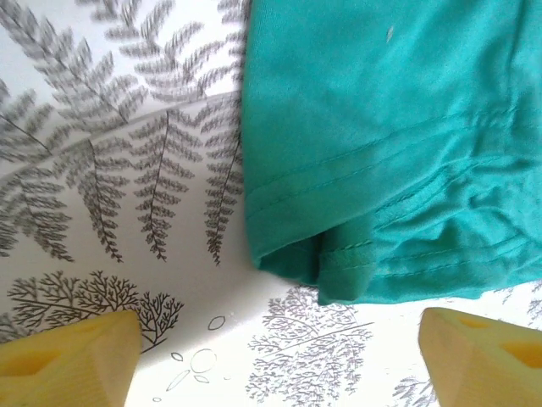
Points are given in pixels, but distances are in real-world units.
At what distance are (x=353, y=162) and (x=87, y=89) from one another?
0.09 meters

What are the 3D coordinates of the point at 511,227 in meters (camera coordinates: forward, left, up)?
(0.172, -0.125, -0.012)

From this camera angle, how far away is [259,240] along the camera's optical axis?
0.364ft

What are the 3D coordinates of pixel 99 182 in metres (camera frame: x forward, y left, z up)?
(0.093, 0.050, 0.006)

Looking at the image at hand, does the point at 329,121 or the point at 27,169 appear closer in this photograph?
the point at 27,169

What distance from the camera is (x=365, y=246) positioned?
11.2 centimetres

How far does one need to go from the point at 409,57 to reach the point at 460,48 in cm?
2.6

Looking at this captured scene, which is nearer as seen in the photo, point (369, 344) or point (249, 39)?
point (249, 39)

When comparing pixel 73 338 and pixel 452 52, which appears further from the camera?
pixel 452 52

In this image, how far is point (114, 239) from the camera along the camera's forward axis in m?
0.10

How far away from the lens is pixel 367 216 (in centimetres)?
11.6

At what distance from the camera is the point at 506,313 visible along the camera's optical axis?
0.19 meters

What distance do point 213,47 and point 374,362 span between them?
5.68 inches

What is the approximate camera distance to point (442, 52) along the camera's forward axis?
13.3 centimetres

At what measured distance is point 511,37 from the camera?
0.14 meters

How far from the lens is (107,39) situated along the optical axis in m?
0.09

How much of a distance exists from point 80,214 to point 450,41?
14.9cm

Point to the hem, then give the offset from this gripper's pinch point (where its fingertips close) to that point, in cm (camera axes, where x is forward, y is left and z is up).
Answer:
(288, 267), offset (2.6, -0.3, 1.1)
